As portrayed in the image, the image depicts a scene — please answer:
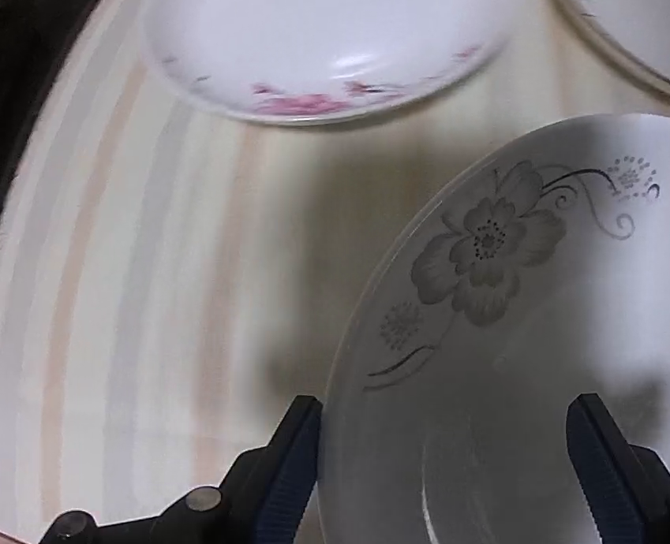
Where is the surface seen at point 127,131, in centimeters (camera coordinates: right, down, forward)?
(-13.0, -8.3, 26.7)

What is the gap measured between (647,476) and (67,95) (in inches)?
14.25

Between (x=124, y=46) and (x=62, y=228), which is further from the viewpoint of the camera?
(x=124, y=46)

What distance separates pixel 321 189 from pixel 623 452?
19.6 cm

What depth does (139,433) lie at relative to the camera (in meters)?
0.214

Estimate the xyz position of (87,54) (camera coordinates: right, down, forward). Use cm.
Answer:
(-18.8, -15.2, 29.2)

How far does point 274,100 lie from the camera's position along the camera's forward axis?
0.260 m

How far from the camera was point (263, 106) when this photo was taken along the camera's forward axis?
0.252 m

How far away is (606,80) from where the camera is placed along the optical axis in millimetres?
259

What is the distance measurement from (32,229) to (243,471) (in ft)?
0.806

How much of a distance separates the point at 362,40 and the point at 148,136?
0.465 ft

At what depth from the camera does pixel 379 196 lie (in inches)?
9.50

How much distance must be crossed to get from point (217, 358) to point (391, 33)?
0.216 m

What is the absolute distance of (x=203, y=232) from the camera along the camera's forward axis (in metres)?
0.242

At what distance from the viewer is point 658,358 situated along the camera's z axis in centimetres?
14.2

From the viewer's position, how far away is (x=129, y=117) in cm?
27.0

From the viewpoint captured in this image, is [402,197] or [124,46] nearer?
[402,197]

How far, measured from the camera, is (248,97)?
0.863ft

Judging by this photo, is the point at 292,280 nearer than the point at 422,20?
Yes

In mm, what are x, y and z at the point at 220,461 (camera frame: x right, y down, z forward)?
(-56, 86, 208)

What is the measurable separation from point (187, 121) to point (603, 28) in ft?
0.890
